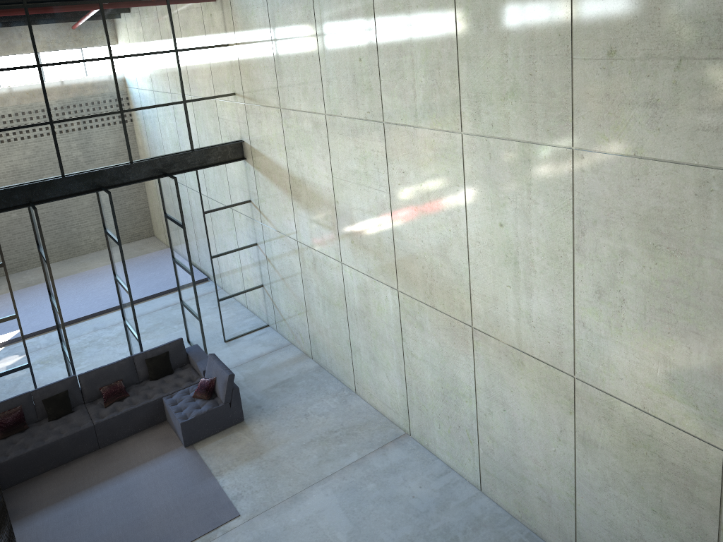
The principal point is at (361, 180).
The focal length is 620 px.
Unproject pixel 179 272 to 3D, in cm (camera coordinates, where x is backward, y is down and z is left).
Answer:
(-1164, 172, 342)

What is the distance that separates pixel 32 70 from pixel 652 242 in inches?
351

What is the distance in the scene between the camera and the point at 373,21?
7.43 meters

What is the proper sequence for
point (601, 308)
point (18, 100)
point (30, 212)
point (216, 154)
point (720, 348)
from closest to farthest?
point (720, 348) → point (601, 308) → point (18, 100) → point (30, 212) → point (216, 154)

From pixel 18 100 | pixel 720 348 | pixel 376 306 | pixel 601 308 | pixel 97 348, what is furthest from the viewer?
pixel 97 348

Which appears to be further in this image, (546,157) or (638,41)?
(546,157)

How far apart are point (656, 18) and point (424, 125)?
2.94 metres

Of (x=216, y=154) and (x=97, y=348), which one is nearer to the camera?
(x=216, y=154)

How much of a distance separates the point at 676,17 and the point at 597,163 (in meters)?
1.34

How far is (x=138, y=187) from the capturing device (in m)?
18.5

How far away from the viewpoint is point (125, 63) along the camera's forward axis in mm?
10238

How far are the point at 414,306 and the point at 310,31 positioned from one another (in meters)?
4.04

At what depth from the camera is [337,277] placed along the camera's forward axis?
9663 millimetres

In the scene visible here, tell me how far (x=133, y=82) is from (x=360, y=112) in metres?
4.48

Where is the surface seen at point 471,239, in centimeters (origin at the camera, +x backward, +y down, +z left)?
(-683, 65, -122)

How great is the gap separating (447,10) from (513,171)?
179cm

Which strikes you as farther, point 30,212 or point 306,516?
point 30,212

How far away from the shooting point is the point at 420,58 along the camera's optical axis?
6.87 m

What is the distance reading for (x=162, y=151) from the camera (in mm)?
10809

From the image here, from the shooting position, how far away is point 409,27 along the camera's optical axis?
22.7 feet

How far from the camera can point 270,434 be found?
9218 mm

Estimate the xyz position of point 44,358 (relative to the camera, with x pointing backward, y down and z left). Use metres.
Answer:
(-12.14, 3.48, 6.22)

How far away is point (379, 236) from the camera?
838cm
